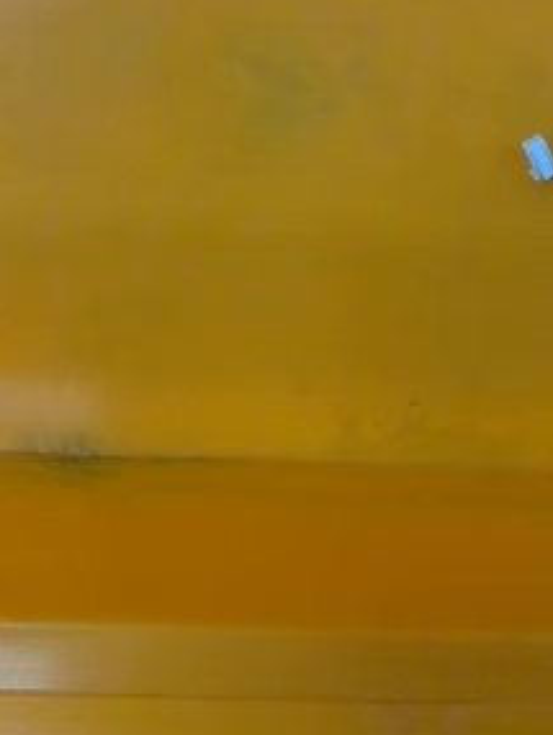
### Please tell me the depth of the point at (x=117, y=114) as seen from the camera. (Unit: m)
It's 0.212 m away.

### I'm wondering how far the point at (x=137, y=618) is from the point at (x=397, y=651). (Unit: m)
Roughly 0.046 m in a straight line.

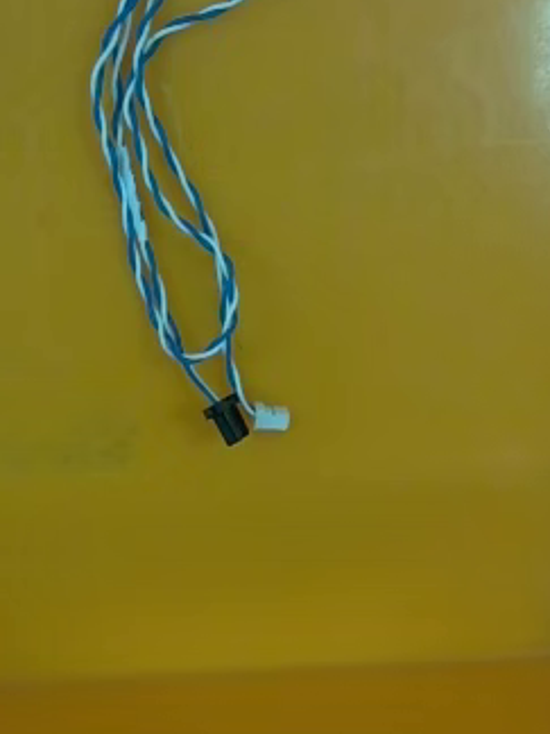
### Please tell me the depth of the point at (x=528, y=483) as seen from the camera. (Unit: m)
It's 0.225 m away.

### I'm wondering how far the point at (x=333, y=198) is from the point at (x=148, y=96). (Unit: m)
Roughly 0.046 m in a straight line.

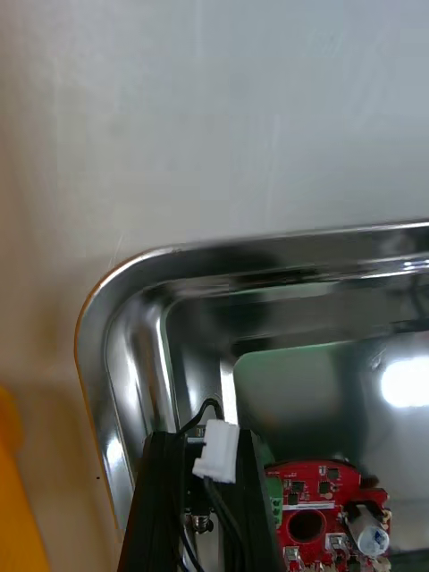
### Please tell me the depth of the circuit board located at (x=324, y=518) as seen from the camera. (Unit: m)
It's 0.181 m away.

### I'm wondering how far the point at (x=382, y=375) is from the circuit board located at (x=324, y=518). (Unit: m)
Roughly 0.083 m in a straight line.

